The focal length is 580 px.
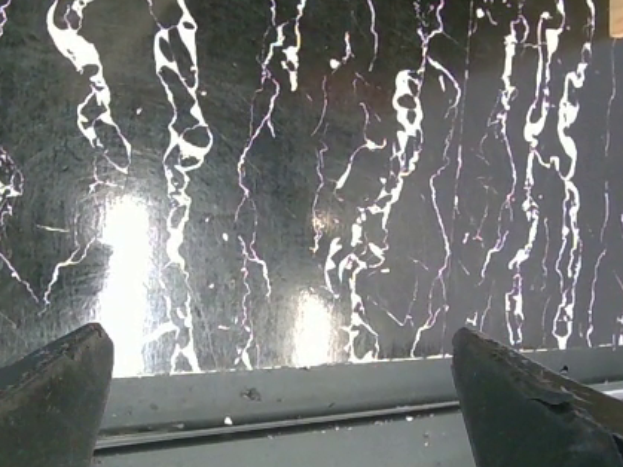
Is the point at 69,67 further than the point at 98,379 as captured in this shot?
Yes

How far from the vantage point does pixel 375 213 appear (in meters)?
0.40

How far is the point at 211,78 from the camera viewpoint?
338 mm

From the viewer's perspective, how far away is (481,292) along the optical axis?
17.74 inches

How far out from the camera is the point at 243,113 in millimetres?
348

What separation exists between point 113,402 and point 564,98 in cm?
41.8

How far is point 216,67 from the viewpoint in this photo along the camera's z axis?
13.35 inches

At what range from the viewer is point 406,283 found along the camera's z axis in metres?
0.41

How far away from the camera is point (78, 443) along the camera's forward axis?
11.9 centimetres

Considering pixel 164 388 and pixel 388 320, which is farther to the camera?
pixel 388 320

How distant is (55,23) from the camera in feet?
0.97

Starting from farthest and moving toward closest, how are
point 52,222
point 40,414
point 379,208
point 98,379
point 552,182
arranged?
point 552,182 → point 379,208 → point 52,222 → point 98,379 → point 40,414

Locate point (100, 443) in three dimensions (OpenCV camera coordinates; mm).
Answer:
(-120, 119, 318)

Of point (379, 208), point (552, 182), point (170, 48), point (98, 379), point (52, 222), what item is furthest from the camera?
point (552, 182)

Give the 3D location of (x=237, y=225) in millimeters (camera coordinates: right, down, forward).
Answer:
(-45, -5, 348)

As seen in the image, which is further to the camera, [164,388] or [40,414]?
[164,388]

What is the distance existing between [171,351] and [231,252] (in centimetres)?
6.8

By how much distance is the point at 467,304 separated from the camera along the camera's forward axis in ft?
1.46

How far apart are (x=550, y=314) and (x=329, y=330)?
0.722ft

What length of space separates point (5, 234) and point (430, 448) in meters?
0.33

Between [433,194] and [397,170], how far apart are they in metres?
0.04

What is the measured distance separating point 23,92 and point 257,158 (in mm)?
132

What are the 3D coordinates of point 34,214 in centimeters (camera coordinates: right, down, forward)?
(-14.2, -1.0, 29.3)
